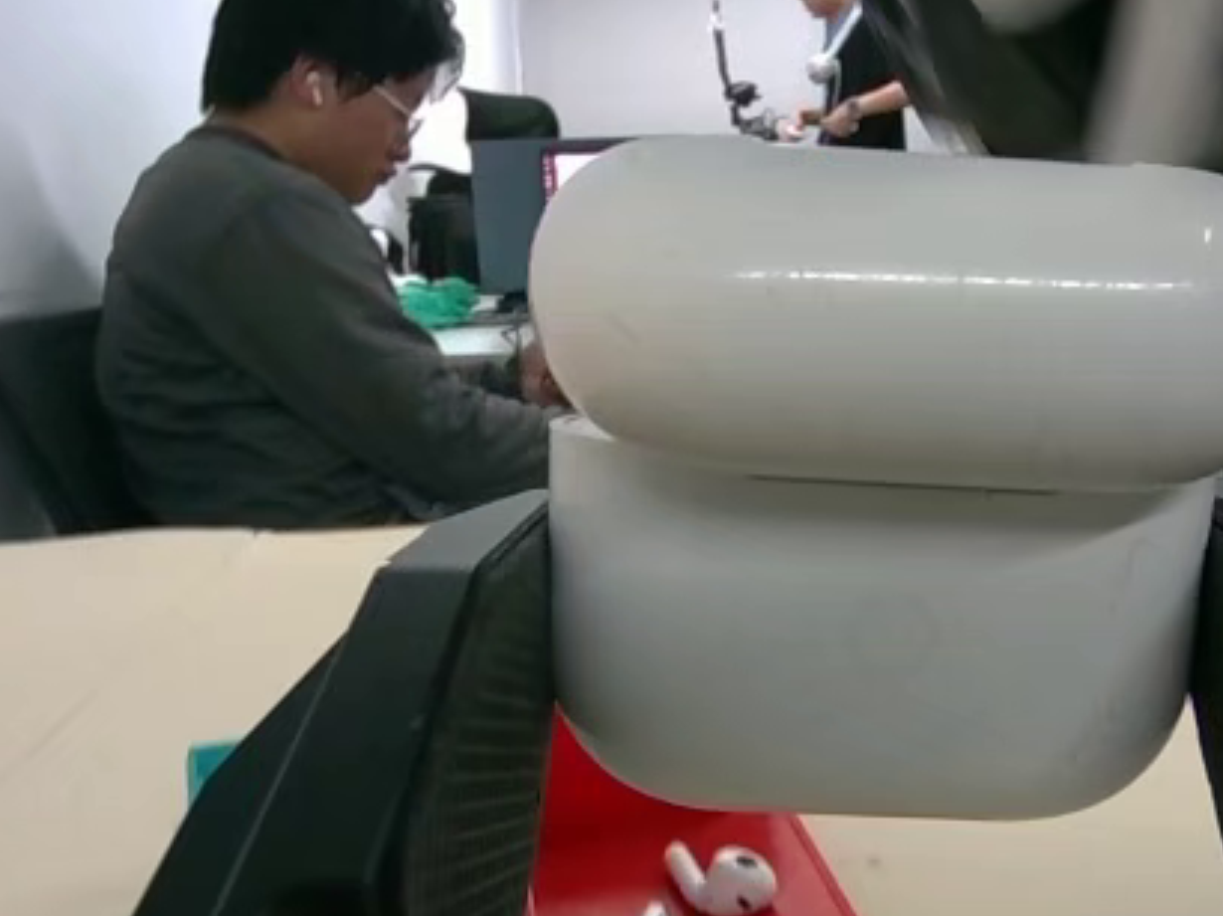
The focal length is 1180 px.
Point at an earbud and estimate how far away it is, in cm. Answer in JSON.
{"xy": [735, 887], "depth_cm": 29.2}
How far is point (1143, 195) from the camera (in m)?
0.08
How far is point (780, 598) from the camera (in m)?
0.09
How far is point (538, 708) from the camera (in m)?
0.09
